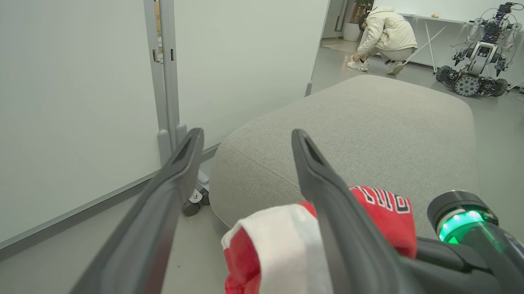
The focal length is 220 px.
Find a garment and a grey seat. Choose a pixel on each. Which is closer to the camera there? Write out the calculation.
Garment: at (391, 32), depth: about 275.7 cm
Grey seat: at (388, 127), depth: about 60.2 cm
Comparison: 60.2 < 275.7
Closer: grey seat
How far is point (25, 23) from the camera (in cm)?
41.8
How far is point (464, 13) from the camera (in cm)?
256.8
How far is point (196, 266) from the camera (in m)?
0.59
